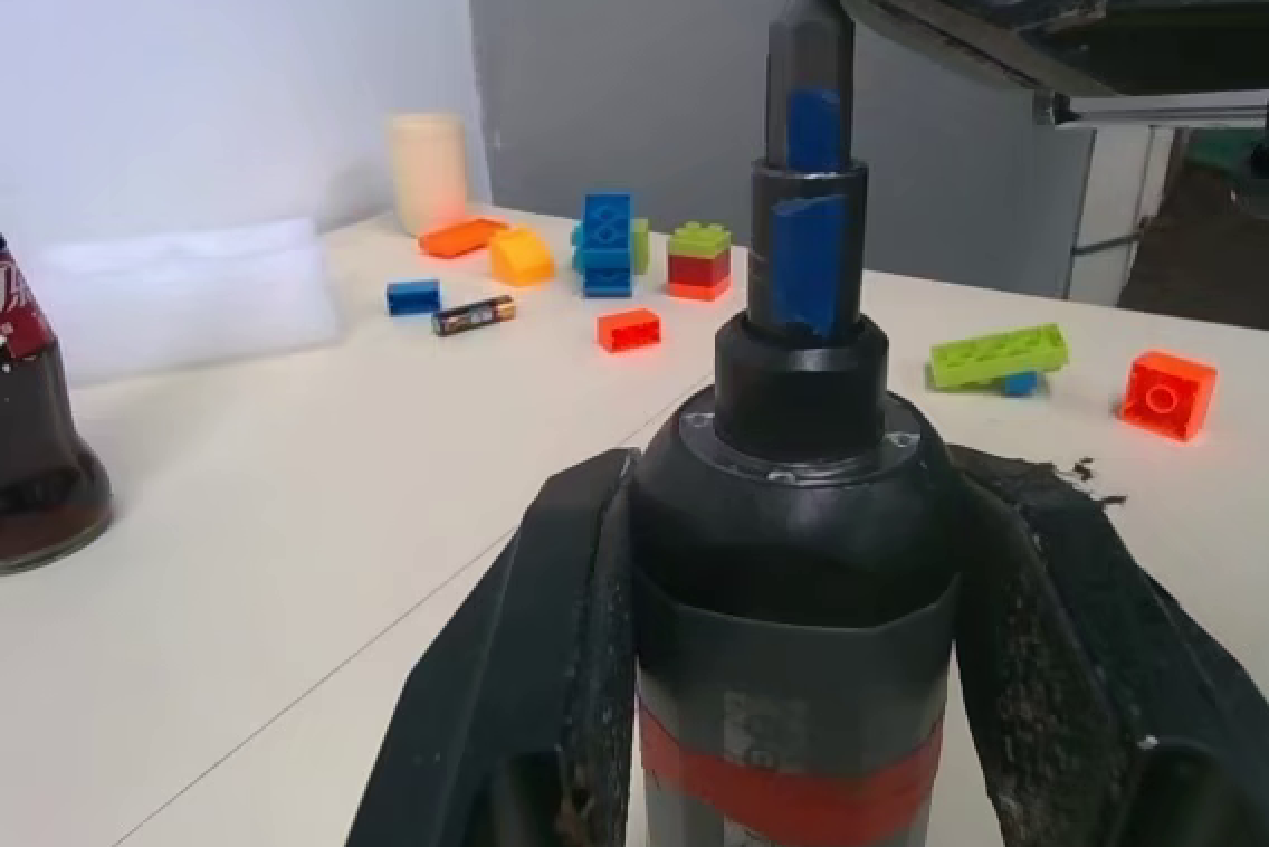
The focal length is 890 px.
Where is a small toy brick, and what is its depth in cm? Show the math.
Location: (1169, 387)
Opposite edges: (1157, 431), (1179, 358)
Apparent size = √((1179 − 1157)² + (431 − 358)²) = 76 px
True size ≈ 3.4 cm
Distance = focal length × true size / apparent size = 890 × 3.4 / 76 = 39.8 cm
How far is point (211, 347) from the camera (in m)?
0.482
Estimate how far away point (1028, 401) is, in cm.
43.1
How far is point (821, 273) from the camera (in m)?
0.074
